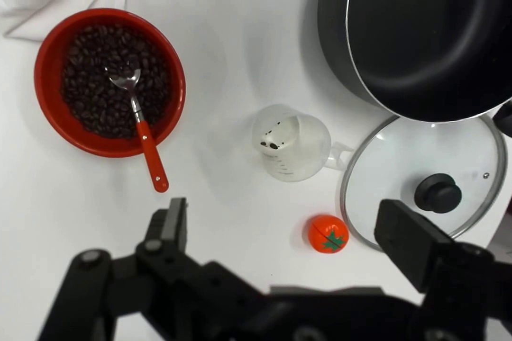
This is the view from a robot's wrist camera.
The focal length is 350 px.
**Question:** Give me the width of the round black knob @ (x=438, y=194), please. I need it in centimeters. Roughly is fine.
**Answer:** Approx. 6 centimeters

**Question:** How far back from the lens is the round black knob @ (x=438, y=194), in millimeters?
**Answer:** Approx. 494 millimeters

